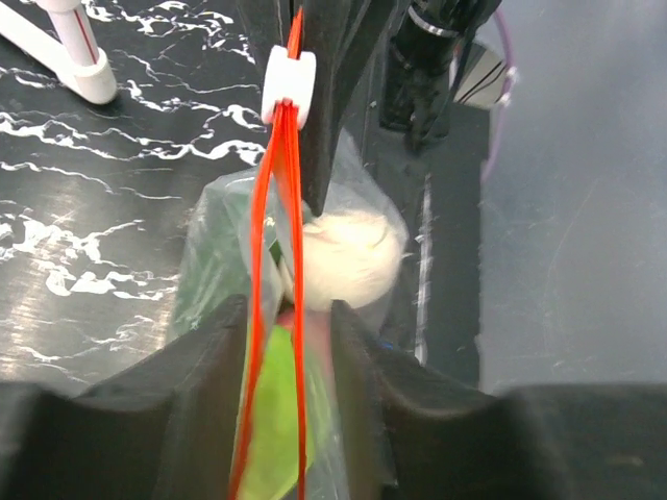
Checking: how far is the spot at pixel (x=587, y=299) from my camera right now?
43.6 centimeters
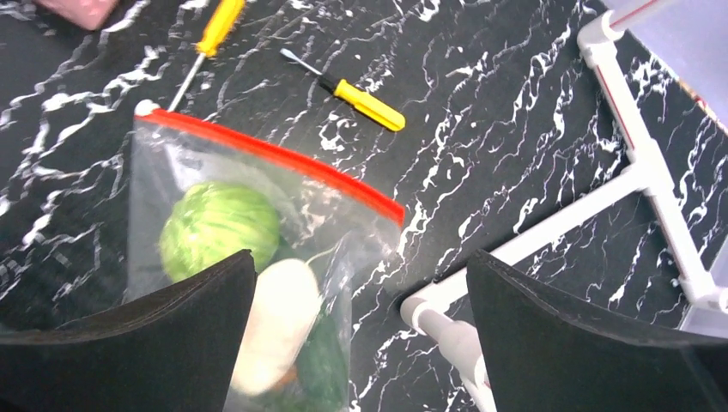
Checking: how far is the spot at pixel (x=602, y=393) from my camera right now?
6.4 centimeters
